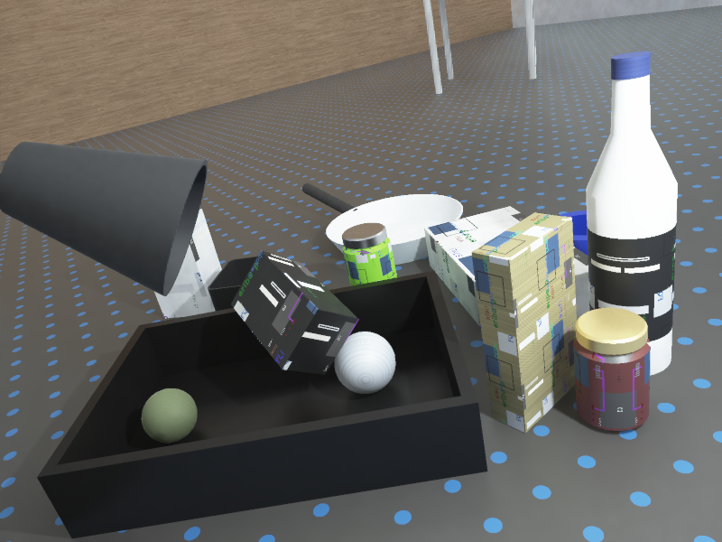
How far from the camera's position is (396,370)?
0.649 m

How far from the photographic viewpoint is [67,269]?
1.230m

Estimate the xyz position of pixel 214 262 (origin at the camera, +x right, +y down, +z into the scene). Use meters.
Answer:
(-0.230, -0.013, 0.893)

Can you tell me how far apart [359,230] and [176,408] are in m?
0.313

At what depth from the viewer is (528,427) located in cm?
52.6

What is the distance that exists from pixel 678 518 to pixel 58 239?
1.494 ft

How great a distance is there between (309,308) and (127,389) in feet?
0.810

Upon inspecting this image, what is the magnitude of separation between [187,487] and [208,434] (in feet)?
0.386

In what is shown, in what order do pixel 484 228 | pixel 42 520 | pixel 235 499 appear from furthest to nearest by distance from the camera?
1. pixel 484 228
2. pixel 42 520
3. pixel 235 499

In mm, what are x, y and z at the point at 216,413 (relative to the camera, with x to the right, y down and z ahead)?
(-164, 161, 643)

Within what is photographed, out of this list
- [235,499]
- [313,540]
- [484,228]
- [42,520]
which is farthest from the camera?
[484,228]

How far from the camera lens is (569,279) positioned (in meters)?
0.522

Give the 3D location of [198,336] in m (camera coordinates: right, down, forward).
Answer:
(-0.206, 0.083, 0.718)

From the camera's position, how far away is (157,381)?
2.357 ft

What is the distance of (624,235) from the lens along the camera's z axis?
1.664ft

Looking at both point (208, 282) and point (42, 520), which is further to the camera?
point (208, 282)

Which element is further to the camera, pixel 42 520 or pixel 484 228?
pixel 484 228

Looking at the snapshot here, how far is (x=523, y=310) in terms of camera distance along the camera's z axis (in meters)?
0.481

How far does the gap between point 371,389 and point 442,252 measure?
0.265 meters

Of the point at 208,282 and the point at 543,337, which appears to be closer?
the point at 543,337

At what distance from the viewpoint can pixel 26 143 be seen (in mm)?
295

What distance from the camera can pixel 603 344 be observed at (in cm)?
46.9

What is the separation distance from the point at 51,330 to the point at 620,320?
34.45 inches
